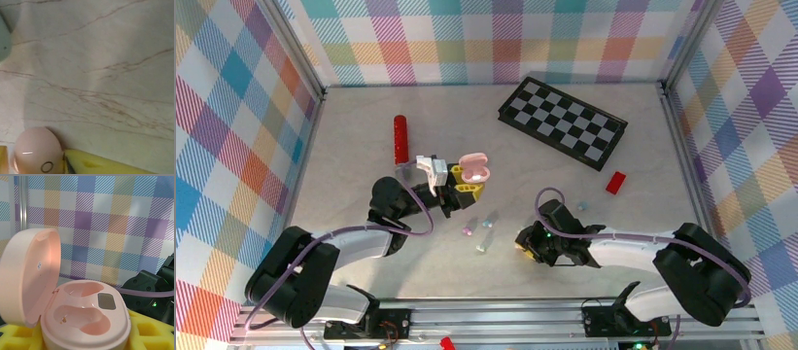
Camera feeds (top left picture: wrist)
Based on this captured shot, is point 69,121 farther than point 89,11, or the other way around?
point 69,121

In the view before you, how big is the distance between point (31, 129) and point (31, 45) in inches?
1.21

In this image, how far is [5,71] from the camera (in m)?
0.087

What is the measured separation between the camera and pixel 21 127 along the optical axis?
0.100m

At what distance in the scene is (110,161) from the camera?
8.2 cm

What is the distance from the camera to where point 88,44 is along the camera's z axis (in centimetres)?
6.5

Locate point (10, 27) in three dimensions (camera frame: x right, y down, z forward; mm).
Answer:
(-22, -17, 75)

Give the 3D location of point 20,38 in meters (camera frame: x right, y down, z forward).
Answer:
(-0.019, -0.014, 0.075)

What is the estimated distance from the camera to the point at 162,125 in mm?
67

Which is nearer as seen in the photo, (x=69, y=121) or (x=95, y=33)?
(x=95, y=33)

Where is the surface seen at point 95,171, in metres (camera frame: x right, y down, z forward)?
(0.002, 0.022, 0.076)

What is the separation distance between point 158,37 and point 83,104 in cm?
2.9

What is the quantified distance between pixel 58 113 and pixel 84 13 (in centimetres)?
3.5

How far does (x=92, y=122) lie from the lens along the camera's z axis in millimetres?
78

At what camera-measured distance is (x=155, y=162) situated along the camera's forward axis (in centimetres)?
7.4

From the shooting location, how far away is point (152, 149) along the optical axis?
0.073m

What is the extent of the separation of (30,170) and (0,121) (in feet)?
0.098

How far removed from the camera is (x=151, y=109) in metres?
0.066

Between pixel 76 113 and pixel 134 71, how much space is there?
2.4 centimetres

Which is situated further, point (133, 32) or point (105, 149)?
point (105, 149)
